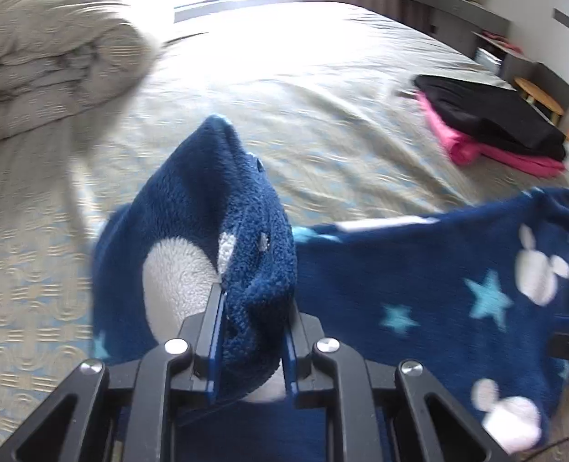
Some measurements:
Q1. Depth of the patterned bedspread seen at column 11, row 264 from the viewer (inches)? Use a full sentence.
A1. Looking through the camera, the patterned bedspread seen at column 11, row 264 is about 9.5 inches away.

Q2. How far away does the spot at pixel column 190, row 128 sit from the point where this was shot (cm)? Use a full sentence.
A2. The spot at pixel column 190, row 128 has a depth from the camera of 37.2 centimeters.

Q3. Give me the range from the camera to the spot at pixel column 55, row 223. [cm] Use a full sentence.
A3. The spot at pixel column 55, row 223 appears at a camera distance of 28.1 centimeters.

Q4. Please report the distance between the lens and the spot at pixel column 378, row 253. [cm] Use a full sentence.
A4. The camera is separated from the spot at pixel column 378, row 253 by 21.9 centimeters.

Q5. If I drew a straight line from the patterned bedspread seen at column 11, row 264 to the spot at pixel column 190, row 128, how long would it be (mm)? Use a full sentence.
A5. The direct distance between the patterned bedspread seen at column 11, row 264 and the spot at pixel column 190, row 128 works out to 326 millimeters.

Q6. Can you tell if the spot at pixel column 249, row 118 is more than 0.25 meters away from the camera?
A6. Yes

